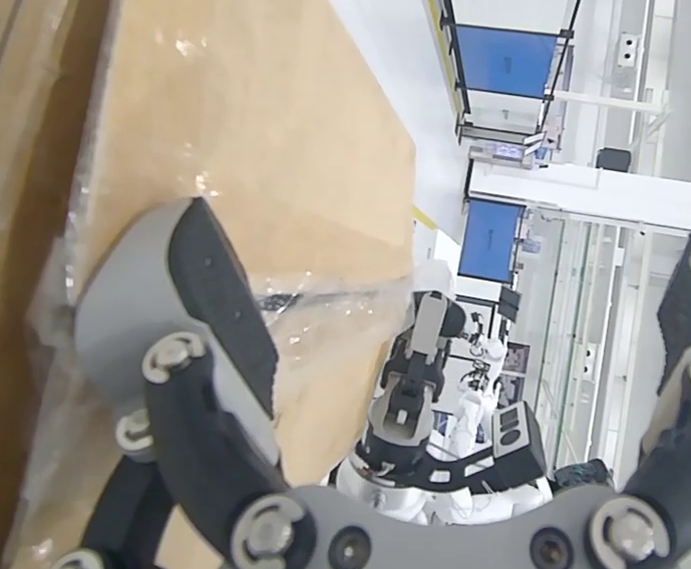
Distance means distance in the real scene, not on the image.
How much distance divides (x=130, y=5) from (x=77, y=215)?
1.68 inches

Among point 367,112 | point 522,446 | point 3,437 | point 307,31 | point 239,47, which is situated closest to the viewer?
point 3,437

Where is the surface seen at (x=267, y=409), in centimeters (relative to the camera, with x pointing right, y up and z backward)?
(-1.5, -2.4, -10.3)

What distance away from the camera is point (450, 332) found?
38.9 cm

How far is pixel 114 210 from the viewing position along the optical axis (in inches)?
4.16

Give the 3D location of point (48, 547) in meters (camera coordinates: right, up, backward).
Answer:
(-0.057, -0.050, -0.110)

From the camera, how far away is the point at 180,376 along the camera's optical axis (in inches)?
3.38

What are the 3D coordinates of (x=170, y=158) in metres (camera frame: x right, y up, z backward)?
(-0.040, 0.029, -0.118)

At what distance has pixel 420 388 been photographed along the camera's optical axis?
1.233ft

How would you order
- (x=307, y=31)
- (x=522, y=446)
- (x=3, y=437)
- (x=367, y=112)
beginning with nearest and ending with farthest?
(x=3, y=437) → (x=307, y=31) → (x=367, y=112) → (x=522, y=446)

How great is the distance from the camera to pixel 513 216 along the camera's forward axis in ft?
21.57

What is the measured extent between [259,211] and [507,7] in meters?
3.98

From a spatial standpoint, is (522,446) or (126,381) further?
(522,446)

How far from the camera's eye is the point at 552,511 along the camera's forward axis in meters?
0.06

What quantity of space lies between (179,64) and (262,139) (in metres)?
0.04

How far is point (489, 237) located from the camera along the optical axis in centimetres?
673.0

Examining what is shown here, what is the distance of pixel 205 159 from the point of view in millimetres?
129

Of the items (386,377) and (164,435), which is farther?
(386,377)

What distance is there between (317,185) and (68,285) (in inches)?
4.46

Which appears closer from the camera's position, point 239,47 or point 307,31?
point 239,47

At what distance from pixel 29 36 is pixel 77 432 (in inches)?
3.01

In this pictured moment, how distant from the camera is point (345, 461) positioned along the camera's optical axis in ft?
1.43

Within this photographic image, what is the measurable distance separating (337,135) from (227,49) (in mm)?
89
